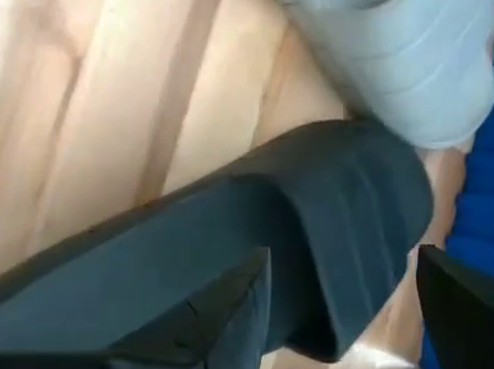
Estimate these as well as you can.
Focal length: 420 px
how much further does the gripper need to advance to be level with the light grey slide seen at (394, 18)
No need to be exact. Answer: 10 cm
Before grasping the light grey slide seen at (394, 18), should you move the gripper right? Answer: yes
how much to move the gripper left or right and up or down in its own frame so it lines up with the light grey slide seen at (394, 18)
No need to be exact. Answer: right by 3 cm; up by 6 cm
